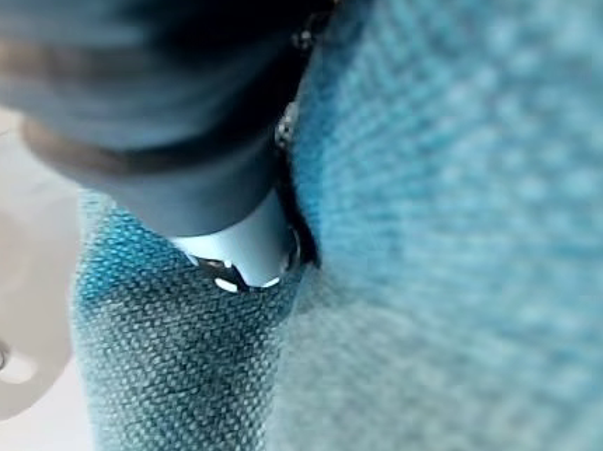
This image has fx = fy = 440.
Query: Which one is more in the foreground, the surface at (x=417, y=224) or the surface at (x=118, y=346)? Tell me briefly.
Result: The surface at (x=417, y=224) is closest.
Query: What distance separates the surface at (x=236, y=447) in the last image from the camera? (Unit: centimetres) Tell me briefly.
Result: Maybe 11 cm.
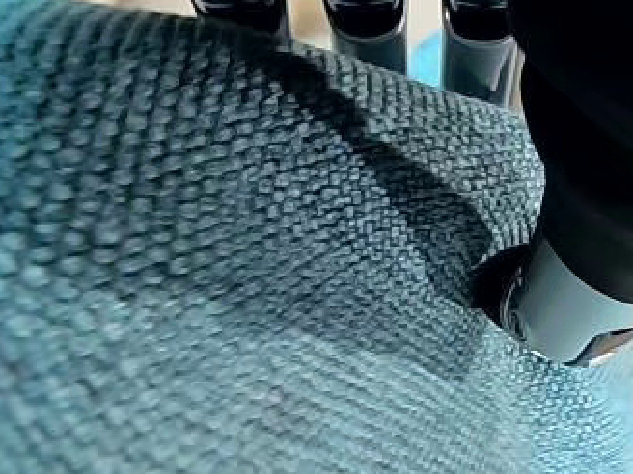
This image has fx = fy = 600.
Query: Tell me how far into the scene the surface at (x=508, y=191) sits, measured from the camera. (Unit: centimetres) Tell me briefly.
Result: 10 cm or so.
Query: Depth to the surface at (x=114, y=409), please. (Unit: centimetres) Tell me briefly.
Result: Its depth is about 8 cm.
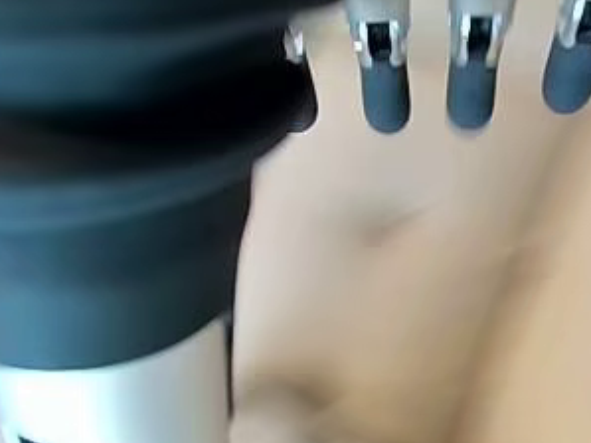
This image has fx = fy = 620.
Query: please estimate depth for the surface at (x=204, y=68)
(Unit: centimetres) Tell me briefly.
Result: 7 cm from the camera.
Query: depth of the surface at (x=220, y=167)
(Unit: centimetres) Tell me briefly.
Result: 7 cm from the camera.
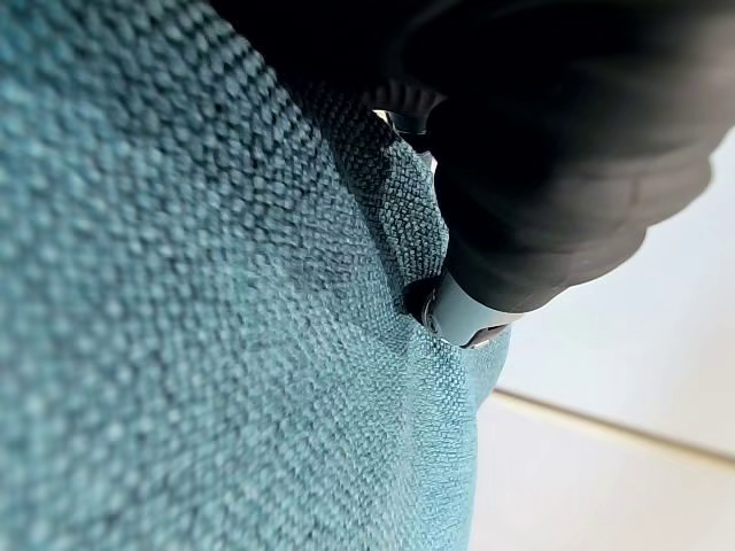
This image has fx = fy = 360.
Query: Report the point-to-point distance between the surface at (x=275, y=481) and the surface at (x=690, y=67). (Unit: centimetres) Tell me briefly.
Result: I'd say 9 cm.
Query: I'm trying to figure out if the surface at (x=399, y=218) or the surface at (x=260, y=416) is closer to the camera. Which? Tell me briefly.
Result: That would be the surface at (x=260, y=416).
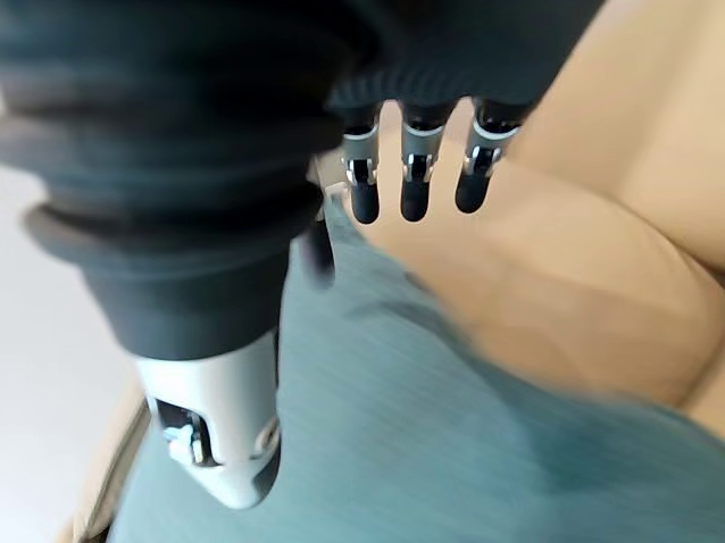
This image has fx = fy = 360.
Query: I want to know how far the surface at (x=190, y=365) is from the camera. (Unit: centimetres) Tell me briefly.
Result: About 7 cm from the camera.
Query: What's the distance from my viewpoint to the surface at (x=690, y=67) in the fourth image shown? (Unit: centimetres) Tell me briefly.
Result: It's 4 cm away.
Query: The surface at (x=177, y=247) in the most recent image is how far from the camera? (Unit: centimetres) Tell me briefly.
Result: Maybe 5 cm.
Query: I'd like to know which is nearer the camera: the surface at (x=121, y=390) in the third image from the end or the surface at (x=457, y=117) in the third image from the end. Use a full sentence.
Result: The surface at (x=121, y=390) in the third image from the end is the nearer one.
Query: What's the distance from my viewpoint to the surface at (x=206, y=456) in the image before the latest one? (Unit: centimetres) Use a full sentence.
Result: The camera is 6 cm from the surface at (x=206, y=456) in the image before the latest one.
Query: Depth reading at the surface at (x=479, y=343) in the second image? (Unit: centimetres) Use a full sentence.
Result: The camera is 10 cm from the surface at (x=479, y=343) in the second image.
